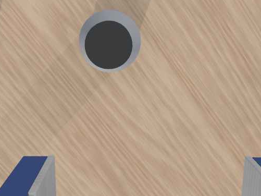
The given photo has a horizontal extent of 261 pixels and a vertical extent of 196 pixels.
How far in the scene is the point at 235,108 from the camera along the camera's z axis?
12.46 inches

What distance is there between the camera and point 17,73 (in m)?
0.302

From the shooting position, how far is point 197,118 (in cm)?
31.8

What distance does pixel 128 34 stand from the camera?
0.671 feet

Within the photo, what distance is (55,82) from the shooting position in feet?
1.001

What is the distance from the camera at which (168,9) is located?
0.957 feet

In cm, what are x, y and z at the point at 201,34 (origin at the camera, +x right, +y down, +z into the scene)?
(6.4, -5.7, 29.8)

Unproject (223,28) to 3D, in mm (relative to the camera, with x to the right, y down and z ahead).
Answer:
(84, -62, 298)

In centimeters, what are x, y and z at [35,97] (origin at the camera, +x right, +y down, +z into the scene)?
(-8.9, 0.0, 30.8)

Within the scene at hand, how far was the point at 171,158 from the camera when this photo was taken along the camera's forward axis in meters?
0.328

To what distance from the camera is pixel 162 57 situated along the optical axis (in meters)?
0.302

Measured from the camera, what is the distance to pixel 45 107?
31.1 cm
